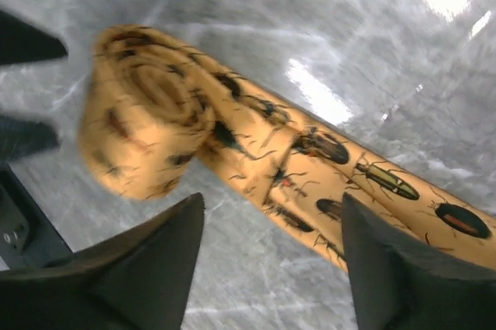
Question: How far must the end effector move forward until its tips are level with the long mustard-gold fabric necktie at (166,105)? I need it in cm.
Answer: 4.5 cm ahead.

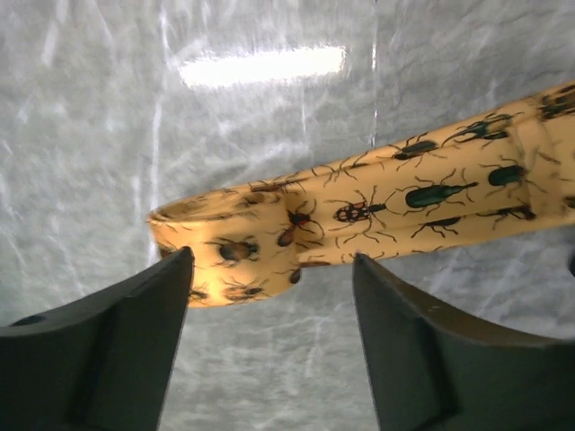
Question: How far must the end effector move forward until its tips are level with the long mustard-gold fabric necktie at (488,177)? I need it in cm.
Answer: 3.7 cm ahead.

